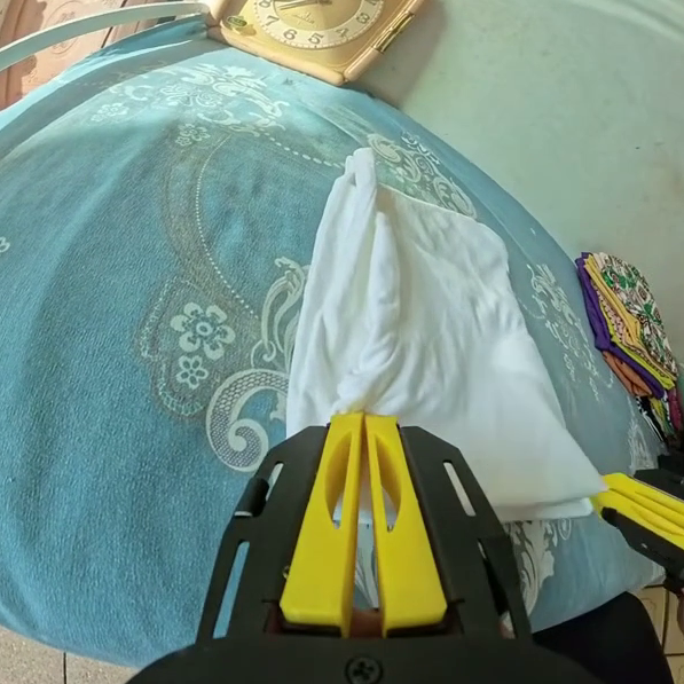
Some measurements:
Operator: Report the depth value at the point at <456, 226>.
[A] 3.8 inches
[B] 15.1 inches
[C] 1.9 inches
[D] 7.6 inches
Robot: [B]
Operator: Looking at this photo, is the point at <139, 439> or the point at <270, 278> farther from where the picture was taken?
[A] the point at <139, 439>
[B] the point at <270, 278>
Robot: [B]
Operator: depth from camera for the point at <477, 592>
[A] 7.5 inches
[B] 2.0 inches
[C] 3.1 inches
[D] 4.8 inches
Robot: [B]
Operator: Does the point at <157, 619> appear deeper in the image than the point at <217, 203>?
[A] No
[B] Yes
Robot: [A]
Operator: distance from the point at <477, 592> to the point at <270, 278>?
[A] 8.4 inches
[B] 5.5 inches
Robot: [A]
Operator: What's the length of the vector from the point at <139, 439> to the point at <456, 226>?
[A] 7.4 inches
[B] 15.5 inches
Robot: [B]
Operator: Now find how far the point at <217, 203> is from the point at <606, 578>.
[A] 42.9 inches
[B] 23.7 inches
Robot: [B]
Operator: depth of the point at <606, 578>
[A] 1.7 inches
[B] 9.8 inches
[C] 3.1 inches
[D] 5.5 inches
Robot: [B]
